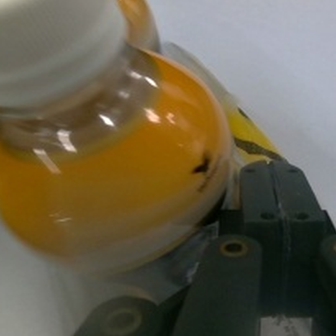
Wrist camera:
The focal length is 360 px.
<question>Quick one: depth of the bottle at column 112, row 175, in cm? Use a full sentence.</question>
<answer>The camera sees the bottle at column 112, row 175 at a depth of 7.4 cm.</answer>
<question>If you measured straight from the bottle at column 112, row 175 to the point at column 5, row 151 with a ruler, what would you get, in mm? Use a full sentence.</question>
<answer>Between the bottle at column 112, row 175 and the point at column 5, row 151, the distance is 24 mm.</answer>
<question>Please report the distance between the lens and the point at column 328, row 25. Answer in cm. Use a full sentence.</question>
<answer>In this image, the depth of the point at column 328, row 25 is roughly 28.2 cm.</answer>
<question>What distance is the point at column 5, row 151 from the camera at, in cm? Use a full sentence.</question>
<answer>The point at column 5, row 151 is at a depth of 8.1 cm.</answer>
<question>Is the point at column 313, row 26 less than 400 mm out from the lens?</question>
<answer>Yep.</answer>
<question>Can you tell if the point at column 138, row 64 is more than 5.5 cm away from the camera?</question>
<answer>Yep.</answer>
